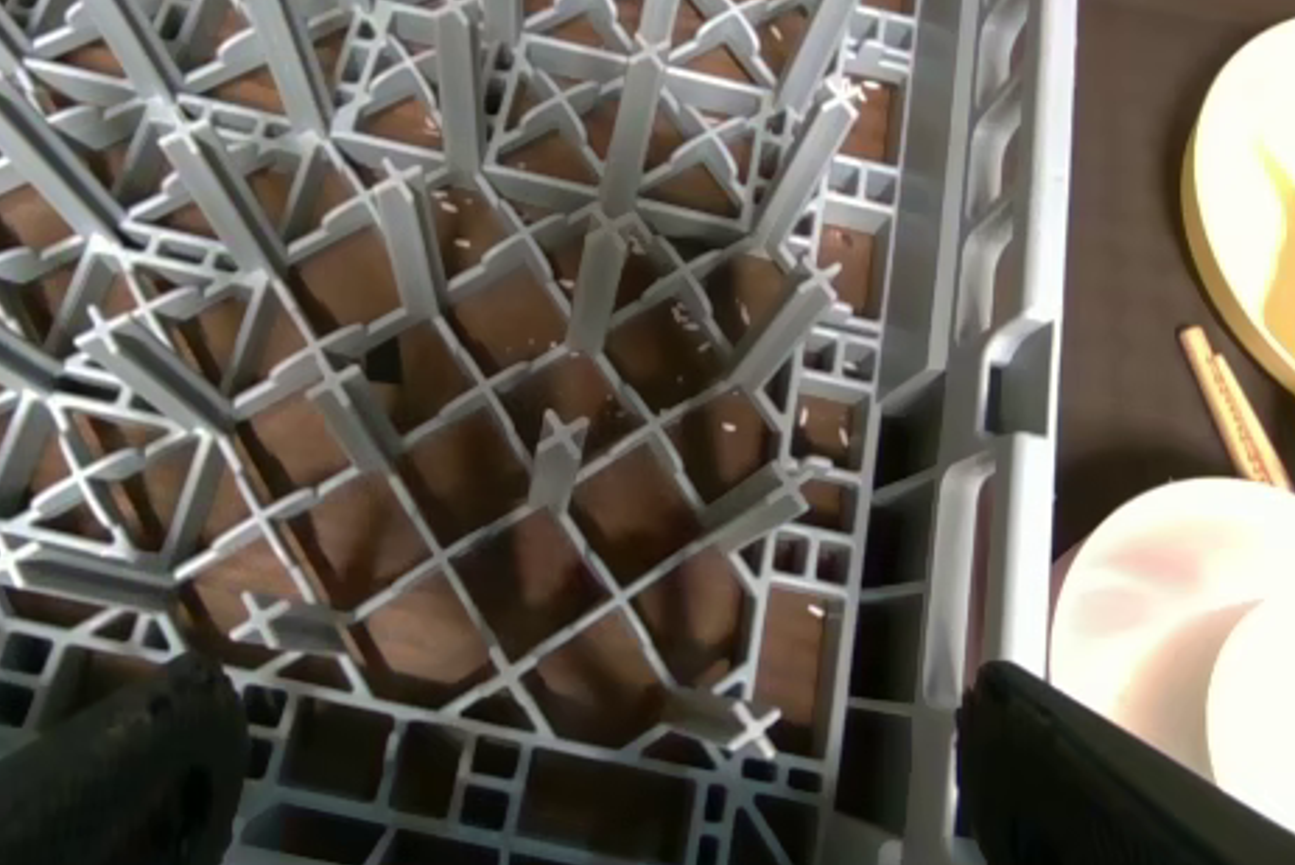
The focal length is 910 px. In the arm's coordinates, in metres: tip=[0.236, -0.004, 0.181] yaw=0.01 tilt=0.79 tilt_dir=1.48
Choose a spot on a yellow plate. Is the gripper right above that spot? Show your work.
Yellow plate: pixel (1248, 216)
Going straight down, the gripper lands at: (531, 694)
Offset right in the image: about 0.262 m
Offset up in the image: about 0.171 m
Image right, in the arm's axes = (cos(yaw), sin(yaw)) = (cos(0.01), sin(0.01)) = (1.000, 0.010)
Image up, in the arm's axes = (-sin(yaw), cos(yaw)) = (-0.010, 1.000)
Move = offset right * image right + offset up * image up = 0.262 * (1.000, 0.010) + 0.171 * (-0.010, 1.000) = (0.260, 0.174) m
Target = tip + move = (0.236, -0.004) + (0.260, 0.174) = (0.496, 0.170) m
Distance to move = sqrt(0.260^2 + 0.174^2) = 0.313 m
Lined up (within 0.02 m)? 0.313 >= 0.02, so no
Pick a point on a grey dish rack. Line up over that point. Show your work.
Grey dish rack: pixel (292, 6)
Going straight down, the gripper lands at: (531, 694)
Offset right in the image: about -0.076 m
Offset up in the image: about 0.184 m
Image right, in the arm's axes = (cos(yaw), sin(yaw)) = (cos(0.01), sin(0.01)) = (1.000, 0.010)
Image up, in the arm's axes = (-sin(yaw), cos(yaw)) = (-0.010, 1.000)
Move = offset right * image right + offset up * image up = -0.076 * (1.000, 0.010) + 0.184 * (-0.010, 1.000) = (-0.078, 0.183) m
Target = tip + move = (0.236, -0.004) + (-0.078, 0.183) = (0.158, 0.179) m
Distance to move = sqrt((-0.078)^2 + 0.183^2) = 0.199 m
Already lined up (within 0.02 m)? 0.199 >= 0.02, so no
